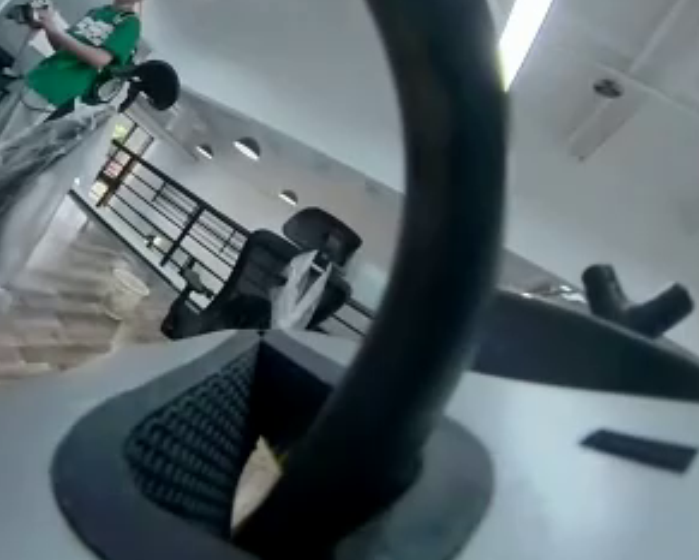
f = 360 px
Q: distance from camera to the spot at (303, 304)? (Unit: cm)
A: 154.9 centimeters
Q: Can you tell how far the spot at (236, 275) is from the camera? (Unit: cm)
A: 151.5 centimeters
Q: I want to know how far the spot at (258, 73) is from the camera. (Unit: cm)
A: 397.4 centimeters
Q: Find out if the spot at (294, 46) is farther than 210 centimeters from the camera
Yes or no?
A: Yes
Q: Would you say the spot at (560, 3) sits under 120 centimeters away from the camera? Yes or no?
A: No
